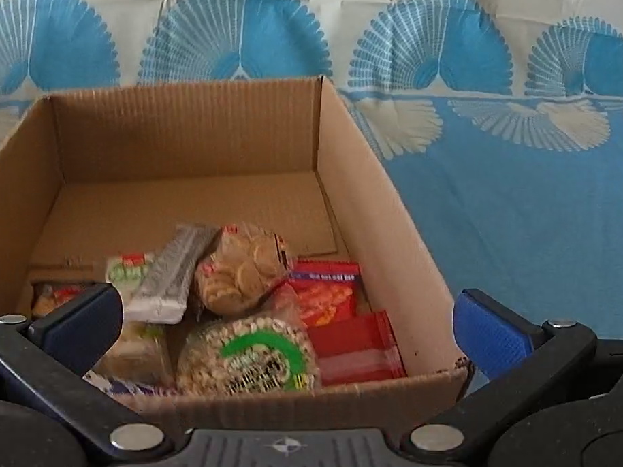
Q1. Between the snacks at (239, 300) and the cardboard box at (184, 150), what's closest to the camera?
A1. The snacks

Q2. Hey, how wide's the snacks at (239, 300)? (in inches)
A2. 2.0 inches

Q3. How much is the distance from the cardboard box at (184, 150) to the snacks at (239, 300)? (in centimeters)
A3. 21.6 centimeters

